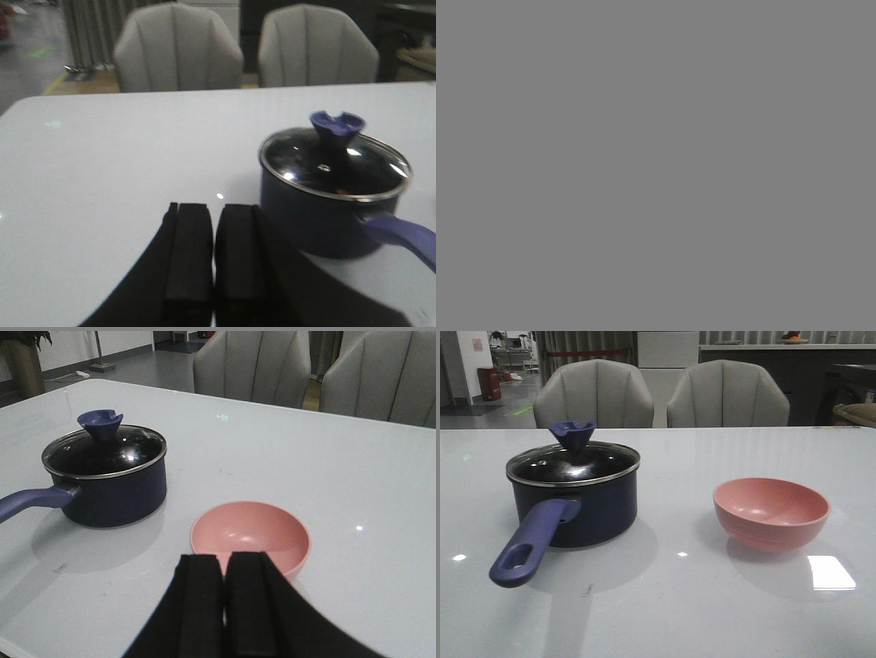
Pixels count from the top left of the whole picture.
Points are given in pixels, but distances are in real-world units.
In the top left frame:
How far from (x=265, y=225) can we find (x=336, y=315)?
0.038 metres

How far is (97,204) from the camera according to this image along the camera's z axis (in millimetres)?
463

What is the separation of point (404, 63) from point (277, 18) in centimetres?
86.3

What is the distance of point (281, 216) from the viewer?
0.373 meters

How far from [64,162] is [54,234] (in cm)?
17.9

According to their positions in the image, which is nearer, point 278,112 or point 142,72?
point 278,112

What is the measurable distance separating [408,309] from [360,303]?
31.7 centimetres

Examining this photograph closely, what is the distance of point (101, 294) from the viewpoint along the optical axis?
13.20 inches

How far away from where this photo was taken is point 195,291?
0.248 ft

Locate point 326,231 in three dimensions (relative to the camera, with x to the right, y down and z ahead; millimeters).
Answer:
(111, 85, 345)

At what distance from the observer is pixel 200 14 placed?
4.254ft

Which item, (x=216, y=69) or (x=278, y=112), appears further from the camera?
(x=216, y=69)

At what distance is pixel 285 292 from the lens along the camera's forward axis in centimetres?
6.9

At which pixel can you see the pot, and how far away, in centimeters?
[327, 197], 32.4 centimeters

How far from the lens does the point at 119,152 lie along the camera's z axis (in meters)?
0.594

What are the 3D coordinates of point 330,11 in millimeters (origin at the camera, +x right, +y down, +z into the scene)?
(447, -545, 1344)

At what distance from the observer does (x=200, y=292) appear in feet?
0.249
